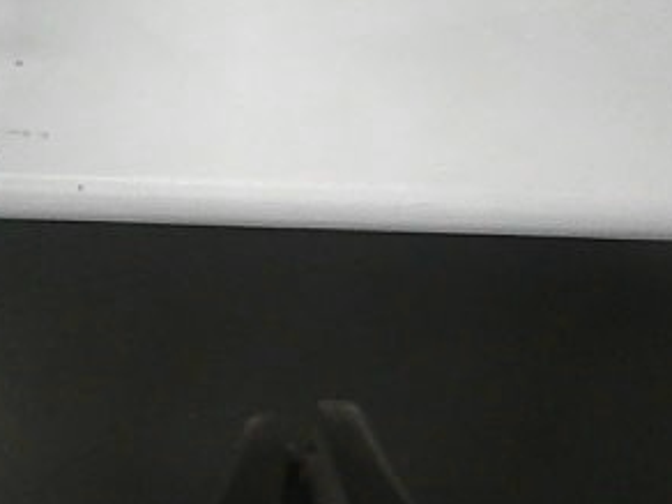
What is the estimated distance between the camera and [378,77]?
15.24 inches

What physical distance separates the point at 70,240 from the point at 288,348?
0.237 m

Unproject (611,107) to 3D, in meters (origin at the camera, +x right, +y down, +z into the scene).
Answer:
(0.092, -0.049, 0.382)

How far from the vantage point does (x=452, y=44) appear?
39.1cm

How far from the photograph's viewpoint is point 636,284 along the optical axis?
1.098 m

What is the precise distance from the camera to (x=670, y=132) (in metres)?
0.379

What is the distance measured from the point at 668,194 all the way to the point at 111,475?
77.3 cm

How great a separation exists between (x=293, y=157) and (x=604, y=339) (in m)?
0.762

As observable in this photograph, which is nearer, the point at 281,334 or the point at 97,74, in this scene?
the point at 97,74

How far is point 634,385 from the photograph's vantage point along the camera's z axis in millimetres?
1069

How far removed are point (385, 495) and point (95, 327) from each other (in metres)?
1.017

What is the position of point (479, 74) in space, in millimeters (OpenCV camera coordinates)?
(49, -61, 387)

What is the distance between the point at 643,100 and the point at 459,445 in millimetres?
707

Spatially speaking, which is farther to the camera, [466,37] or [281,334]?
[281,334]

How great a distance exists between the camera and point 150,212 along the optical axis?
0.377 m

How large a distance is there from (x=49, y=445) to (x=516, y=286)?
46.4 cm

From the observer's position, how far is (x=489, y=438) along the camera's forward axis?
3.461 feet

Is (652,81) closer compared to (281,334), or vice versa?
(652,81)

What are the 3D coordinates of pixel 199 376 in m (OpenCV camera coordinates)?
(-0.129, 0.117, 1.069)

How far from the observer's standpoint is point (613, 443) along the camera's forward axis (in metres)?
1.053

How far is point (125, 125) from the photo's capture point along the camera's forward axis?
0.382 meters
